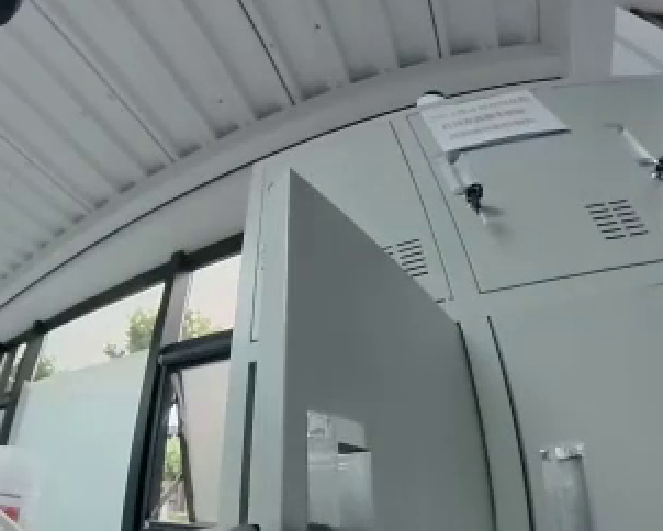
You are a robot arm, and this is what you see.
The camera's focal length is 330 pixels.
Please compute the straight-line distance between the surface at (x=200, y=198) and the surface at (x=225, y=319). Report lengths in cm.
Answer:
It comes to 63.1 centimetres.
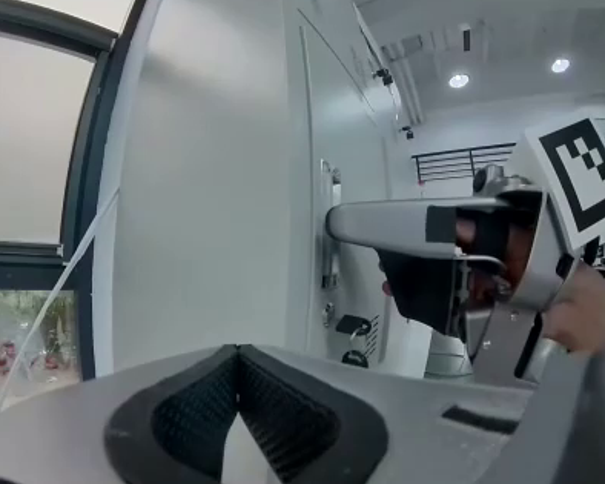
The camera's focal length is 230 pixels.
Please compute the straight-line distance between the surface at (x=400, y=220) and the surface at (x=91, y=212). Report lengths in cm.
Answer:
It comes to 73.0 centimetres.
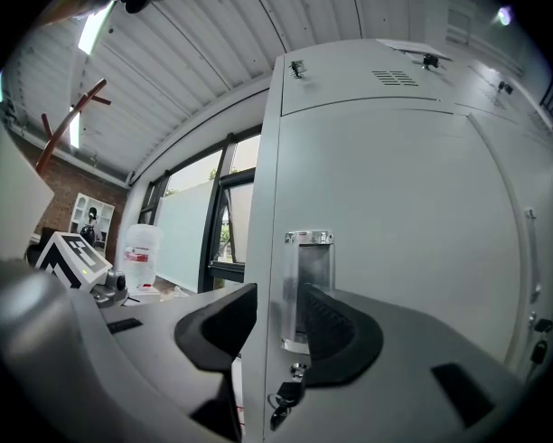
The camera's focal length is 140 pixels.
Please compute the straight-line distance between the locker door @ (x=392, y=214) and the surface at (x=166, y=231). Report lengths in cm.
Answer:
It comes to 222.0 centimetres.
